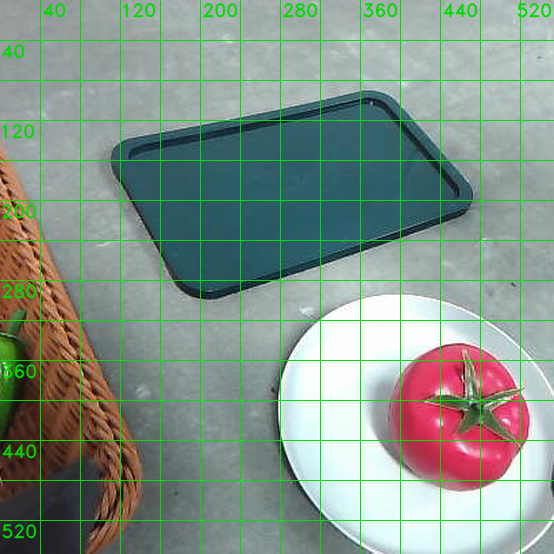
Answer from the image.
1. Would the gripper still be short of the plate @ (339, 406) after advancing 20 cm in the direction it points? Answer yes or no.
Yes.
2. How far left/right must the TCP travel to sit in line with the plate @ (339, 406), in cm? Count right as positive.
0.6
